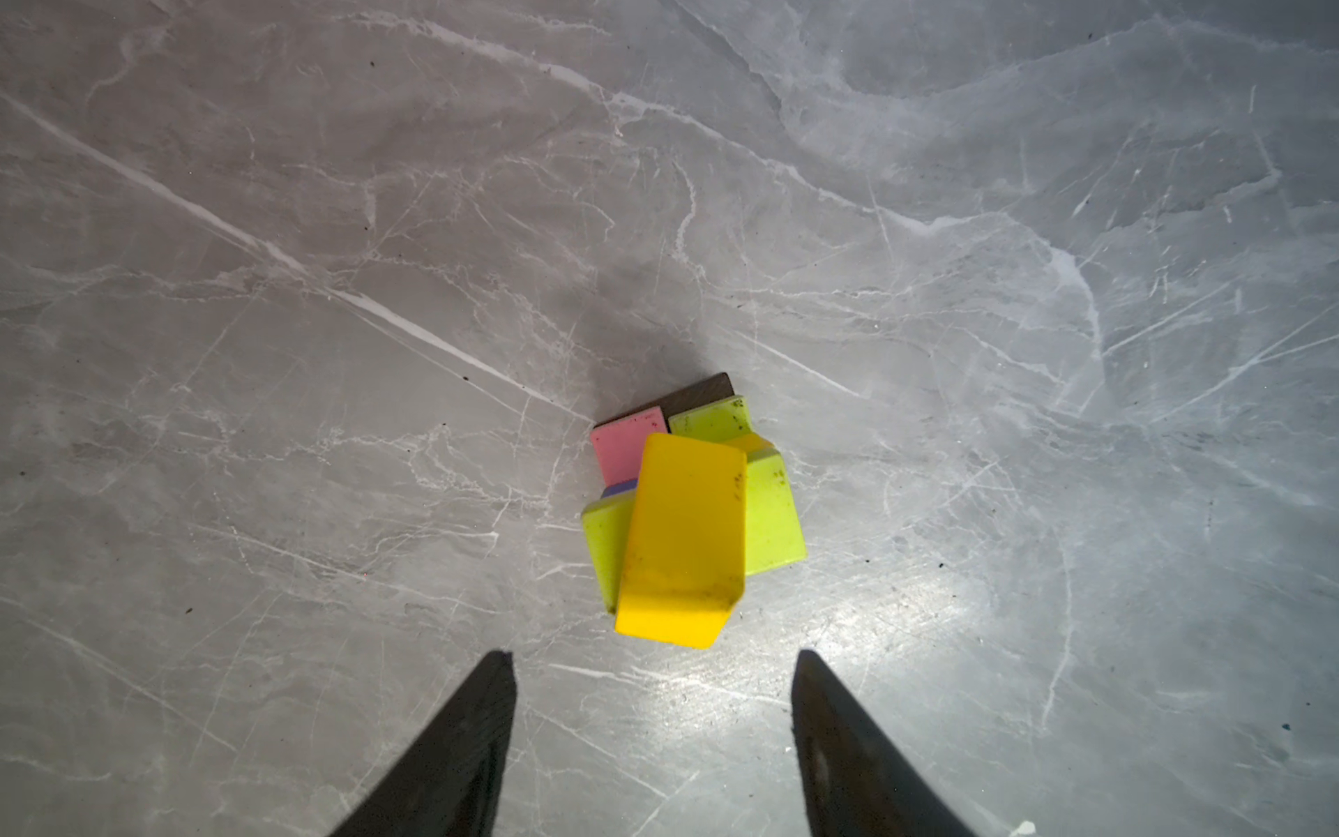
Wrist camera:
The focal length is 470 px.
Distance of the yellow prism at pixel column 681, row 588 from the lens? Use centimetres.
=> 11.0 centimetres
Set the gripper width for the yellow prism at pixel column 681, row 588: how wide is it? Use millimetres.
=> 28 millimetres
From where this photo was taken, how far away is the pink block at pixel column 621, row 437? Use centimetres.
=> 17.8 centimetres
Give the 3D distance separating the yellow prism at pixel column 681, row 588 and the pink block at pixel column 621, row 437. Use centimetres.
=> 7.7 centimetres
